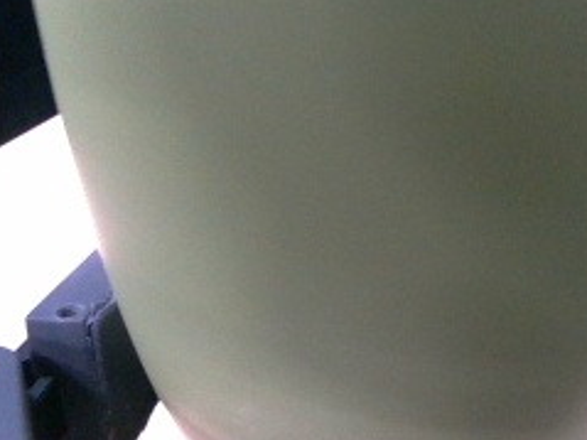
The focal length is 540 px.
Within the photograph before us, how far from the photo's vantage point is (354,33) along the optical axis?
36 mm

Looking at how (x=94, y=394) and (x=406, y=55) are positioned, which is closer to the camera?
(x=406, y=55)

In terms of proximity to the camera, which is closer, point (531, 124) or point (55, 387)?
point (531, 124)

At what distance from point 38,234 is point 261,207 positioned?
40.6 cm

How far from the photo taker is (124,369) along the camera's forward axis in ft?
0.252

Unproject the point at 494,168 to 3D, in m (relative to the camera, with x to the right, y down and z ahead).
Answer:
(0.015, -0.004, 0.040)

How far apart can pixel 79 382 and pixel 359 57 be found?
5.9cm

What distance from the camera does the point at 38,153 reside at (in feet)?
1.624

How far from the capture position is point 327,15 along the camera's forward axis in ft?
0.118

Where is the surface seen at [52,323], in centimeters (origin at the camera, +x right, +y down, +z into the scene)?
(-3.0, 1.3, 7.0)

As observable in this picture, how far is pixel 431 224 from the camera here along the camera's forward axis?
0.043 metres

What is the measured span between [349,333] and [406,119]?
2.2 cm

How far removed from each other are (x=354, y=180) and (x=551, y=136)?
1.5 centimetres

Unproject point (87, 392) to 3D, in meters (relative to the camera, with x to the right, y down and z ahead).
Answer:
(-0.027, 0.023, 0.073)

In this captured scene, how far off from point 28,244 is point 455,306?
407mm

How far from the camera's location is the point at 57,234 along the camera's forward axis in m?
0.406

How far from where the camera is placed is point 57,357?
0.072m

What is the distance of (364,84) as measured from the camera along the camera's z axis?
3.8cm

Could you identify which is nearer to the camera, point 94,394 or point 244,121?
point 244,121

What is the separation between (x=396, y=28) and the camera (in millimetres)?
35
